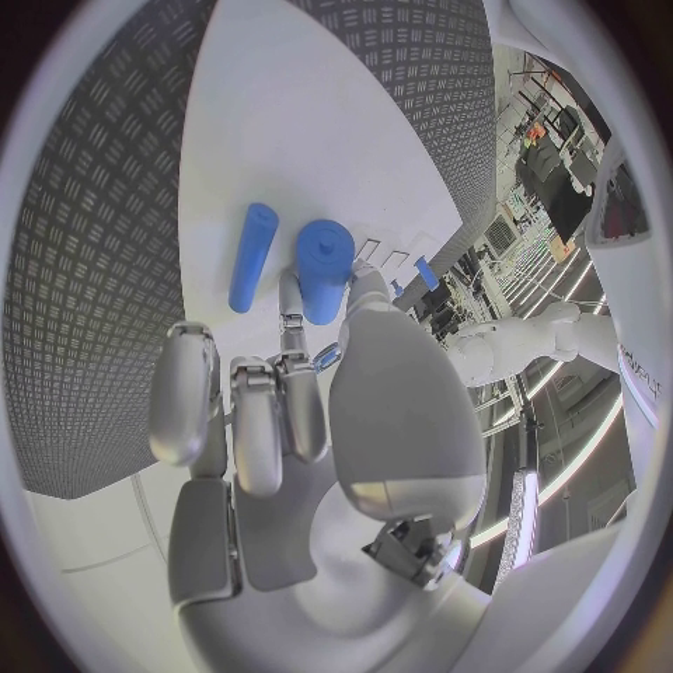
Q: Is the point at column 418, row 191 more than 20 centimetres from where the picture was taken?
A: No.
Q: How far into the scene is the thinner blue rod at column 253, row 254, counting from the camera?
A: 7.6 centimetres.
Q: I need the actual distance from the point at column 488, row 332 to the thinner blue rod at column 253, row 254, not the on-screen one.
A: 45.2 centimetres.
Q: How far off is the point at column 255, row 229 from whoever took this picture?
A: 6.9 centimetres.
